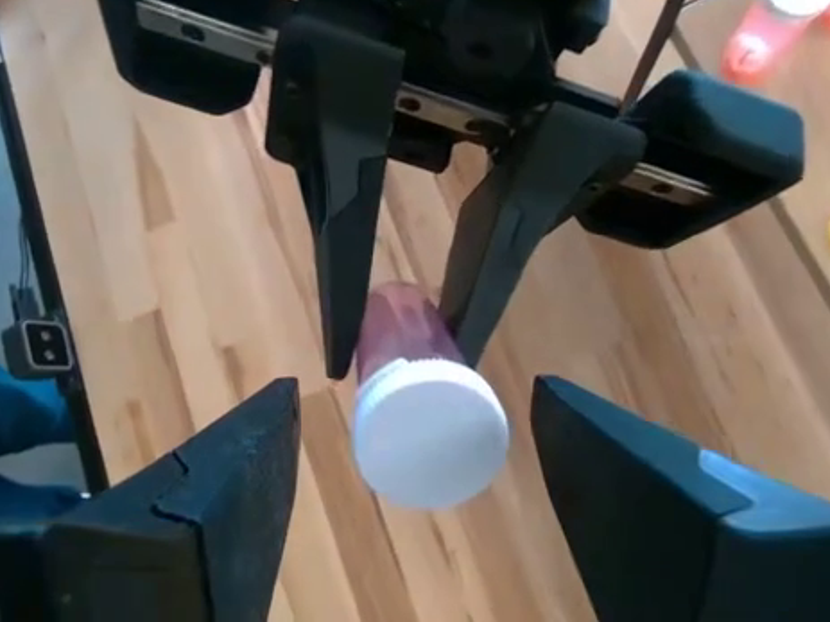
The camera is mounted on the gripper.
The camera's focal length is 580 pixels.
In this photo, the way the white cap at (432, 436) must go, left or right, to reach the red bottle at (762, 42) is right.
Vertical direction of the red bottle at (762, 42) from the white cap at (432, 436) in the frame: up
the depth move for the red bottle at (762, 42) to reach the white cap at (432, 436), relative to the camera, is closer
